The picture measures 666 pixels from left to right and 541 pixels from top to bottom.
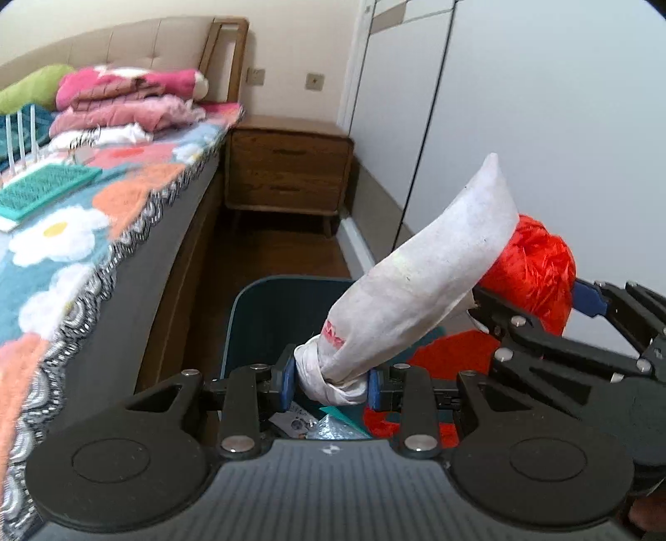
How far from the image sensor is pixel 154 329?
45.1cm

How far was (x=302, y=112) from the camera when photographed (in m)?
1.33

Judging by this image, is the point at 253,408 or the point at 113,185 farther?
the point at 113,185

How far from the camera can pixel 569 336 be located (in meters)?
0.30

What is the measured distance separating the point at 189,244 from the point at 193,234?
1.99 inches

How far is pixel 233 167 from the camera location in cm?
108.9

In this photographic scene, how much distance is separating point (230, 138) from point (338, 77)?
635 millimetres

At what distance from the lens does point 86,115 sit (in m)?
0.58

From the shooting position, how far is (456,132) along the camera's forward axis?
540 mm

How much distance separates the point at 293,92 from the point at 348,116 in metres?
0.29

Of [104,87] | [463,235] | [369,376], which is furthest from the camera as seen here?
[104,87]

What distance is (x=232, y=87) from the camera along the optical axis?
1.13 m

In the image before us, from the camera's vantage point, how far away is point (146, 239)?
0.39 metres

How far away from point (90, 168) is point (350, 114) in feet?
3.86

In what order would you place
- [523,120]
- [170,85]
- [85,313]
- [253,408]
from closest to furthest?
[253,408], [85,313], [523,120], [170,85]

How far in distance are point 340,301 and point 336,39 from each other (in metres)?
1.50

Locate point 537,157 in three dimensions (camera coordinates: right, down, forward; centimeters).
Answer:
(29.7, -17.1, 35.0)

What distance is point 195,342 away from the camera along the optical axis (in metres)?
0.77

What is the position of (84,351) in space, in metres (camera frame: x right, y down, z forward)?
(-0.231, 0.071, 0.218)

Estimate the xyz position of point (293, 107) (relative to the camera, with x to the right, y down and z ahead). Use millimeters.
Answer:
(-174, -796, 1313)

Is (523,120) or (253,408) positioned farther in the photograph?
(523,120)

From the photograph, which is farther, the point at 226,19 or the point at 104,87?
the point at 226,19

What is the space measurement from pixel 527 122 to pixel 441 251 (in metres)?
0.43
